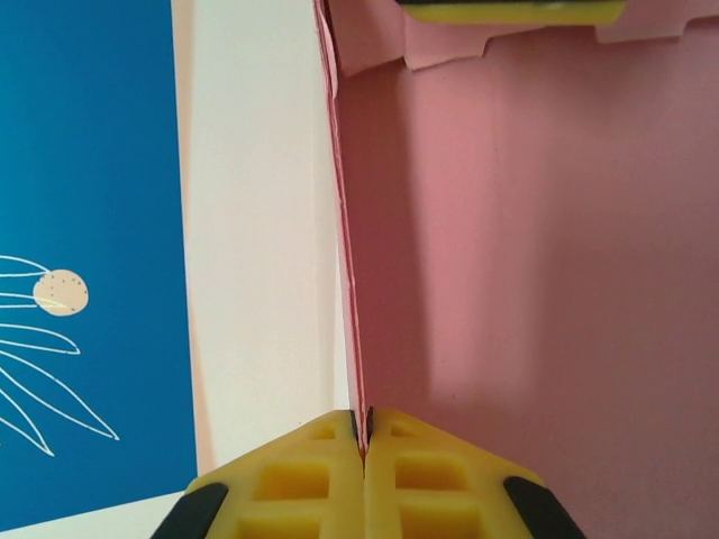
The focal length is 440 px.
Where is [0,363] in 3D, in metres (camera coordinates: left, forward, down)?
(0.269, 0.326, 0.071)

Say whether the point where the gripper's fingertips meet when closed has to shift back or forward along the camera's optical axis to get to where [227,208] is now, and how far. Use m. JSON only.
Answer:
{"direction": "forward", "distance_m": 0.270}

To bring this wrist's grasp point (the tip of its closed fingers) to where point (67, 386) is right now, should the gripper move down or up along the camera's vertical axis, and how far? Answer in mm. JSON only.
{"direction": "down", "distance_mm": 59}

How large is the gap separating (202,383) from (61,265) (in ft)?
0.478

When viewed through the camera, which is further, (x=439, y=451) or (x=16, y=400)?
(x=16, y=400)

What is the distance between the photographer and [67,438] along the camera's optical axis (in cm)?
35.3

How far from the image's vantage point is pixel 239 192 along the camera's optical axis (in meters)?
0.365

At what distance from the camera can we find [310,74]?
0.365 m

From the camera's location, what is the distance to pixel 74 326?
1.115 feet

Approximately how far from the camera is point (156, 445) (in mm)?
380

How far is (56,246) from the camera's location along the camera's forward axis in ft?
1.068

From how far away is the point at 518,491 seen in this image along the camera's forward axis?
64 millimetres

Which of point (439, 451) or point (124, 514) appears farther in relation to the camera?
point (124, 514)

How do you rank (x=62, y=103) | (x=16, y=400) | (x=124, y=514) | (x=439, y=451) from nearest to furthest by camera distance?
1. (x=439, y=451)
2. (x=62, y=103)
3. (x=16, y=400)
4. (x=124, y=514)

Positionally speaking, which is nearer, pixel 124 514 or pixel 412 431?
pixel 412 431

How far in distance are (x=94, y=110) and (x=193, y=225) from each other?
10.6 cm

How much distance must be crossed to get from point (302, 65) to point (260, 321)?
220 millimetres

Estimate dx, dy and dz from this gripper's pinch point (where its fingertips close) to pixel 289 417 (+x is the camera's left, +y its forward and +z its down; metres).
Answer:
(0.069, 0.325, 0.106)

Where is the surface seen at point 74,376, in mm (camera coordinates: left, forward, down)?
(226, 346, 85)

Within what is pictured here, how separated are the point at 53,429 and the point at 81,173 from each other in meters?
0.204

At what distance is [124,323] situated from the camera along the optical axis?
1.157 ft

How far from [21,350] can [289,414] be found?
0.221m

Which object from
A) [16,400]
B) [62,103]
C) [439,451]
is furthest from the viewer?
[16,400]

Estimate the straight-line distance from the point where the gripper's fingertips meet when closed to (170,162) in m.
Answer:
0.313

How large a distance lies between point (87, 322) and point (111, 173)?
0.386ft

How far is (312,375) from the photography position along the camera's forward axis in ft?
1.372

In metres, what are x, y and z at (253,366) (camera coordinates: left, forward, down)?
(0.096, 0.397, 0.088)
